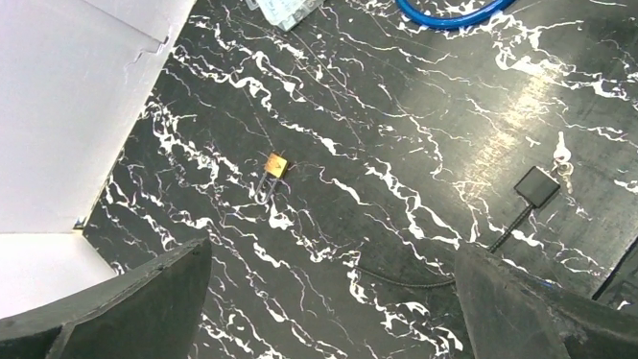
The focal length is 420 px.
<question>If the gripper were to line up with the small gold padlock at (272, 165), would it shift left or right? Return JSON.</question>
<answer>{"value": "left"}</answer>
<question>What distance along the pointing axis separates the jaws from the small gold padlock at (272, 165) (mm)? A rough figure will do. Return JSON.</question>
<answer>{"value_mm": 323}</answer>
